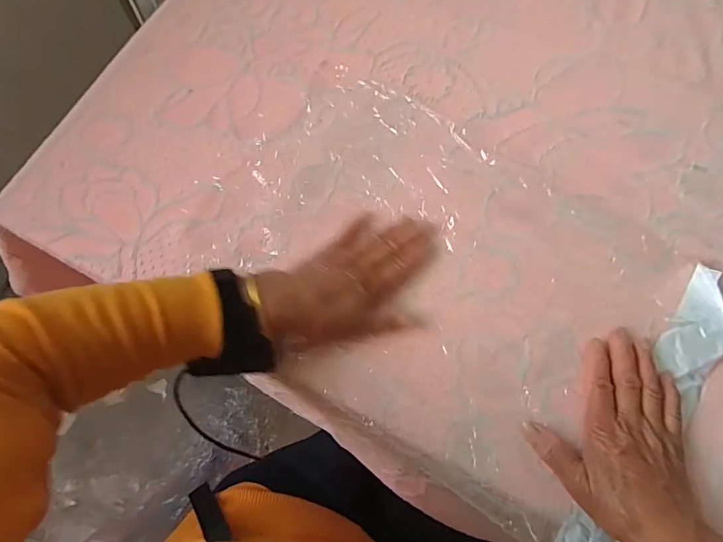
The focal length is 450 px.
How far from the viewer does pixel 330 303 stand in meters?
0.377

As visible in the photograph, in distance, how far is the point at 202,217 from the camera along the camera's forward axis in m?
0.440

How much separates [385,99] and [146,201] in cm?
27.6

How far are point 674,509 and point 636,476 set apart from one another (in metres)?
0.028

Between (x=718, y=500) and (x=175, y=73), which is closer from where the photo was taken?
(x=718, y=500)

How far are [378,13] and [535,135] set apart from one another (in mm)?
239

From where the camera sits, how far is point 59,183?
450 millimetres

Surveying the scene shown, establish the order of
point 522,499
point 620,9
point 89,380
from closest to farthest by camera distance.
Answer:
point 89,380, point 522,499, point 620,9

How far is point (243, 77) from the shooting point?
1.669ft

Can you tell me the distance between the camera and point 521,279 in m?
0.429

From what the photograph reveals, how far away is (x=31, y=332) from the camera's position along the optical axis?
256 mm

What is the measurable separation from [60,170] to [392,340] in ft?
1.277

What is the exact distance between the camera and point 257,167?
0.462 m

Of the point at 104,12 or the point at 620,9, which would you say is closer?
the point at 620,9

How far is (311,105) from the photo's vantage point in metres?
0.492

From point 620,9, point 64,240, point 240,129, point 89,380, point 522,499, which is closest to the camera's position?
point 89,380

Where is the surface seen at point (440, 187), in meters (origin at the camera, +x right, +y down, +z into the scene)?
(0.077, -0.083, 0.453)

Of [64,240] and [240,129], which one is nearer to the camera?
[64,240]

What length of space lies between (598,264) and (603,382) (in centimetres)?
11.2

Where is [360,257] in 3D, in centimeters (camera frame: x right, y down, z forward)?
(-0.2, -1.2, 41.4)

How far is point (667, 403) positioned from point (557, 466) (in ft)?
0.349

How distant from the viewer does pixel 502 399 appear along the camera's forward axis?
15.25 inches

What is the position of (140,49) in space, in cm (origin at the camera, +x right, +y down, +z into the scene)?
(-25.8, -25.8, 51.3)
